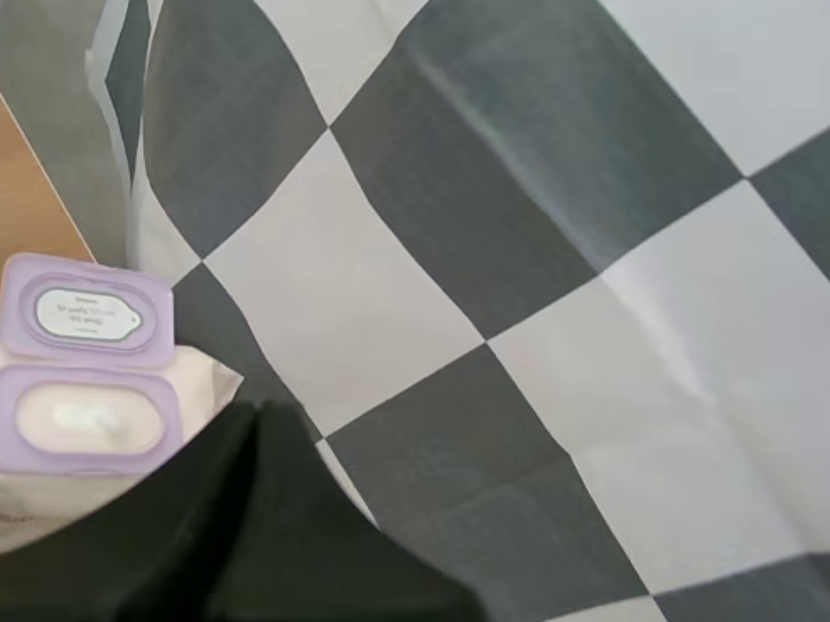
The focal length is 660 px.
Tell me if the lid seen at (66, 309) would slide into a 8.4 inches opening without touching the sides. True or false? True.
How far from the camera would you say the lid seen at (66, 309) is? 16.7 inches.
